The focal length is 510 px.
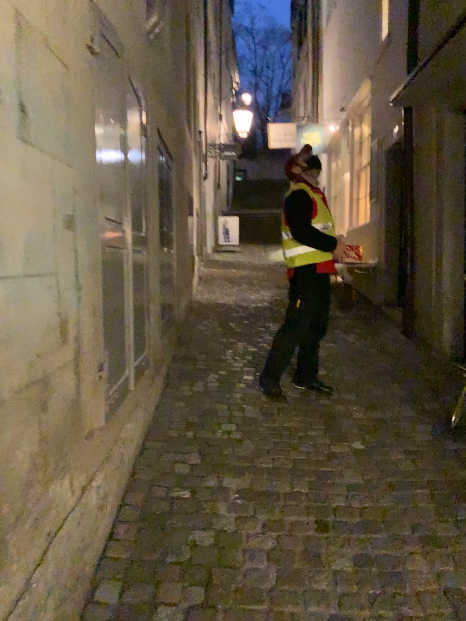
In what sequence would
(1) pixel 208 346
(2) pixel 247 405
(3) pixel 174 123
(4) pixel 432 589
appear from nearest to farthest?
1. (4) pixel 432 589
2. (2) pixel 247 405
3. (3) pixel 174 123
4. (1) pixel 208 346

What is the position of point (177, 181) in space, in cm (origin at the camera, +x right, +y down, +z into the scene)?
(-47, -105, 443)

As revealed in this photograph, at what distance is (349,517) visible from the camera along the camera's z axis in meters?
2.19

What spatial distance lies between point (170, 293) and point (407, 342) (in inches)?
90.9

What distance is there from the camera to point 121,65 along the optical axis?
2262mm

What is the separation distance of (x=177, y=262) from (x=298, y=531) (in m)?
2.85

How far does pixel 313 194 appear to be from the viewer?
137 inches

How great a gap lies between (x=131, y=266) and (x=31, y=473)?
1348mm

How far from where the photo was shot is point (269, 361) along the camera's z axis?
3635mm

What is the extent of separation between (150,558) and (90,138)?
1.52 m

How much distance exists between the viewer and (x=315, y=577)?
5.96 ft

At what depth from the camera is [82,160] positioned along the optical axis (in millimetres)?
1725

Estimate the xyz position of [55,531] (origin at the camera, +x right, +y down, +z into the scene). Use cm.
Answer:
(-48, 63, 141)

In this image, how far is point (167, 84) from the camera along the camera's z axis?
3.99m

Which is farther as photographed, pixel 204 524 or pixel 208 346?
pixel 208 346

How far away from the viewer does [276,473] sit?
8.32 feet

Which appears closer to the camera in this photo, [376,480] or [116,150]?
[116,150]

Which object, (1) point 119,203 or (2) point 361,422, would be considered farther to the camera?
(2) point 361,422

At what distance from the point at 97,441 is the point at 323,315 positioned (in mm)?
2108

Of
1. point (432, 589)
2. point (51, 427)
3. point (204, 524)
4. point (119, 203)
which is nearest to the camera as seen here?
point (51, 427)

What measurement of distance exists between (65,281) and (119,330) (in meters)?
0.81

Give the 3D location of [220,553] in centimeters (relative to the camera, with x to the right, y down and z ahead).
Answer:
(-4, 93, 192)

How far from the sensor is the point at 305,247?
136 inches
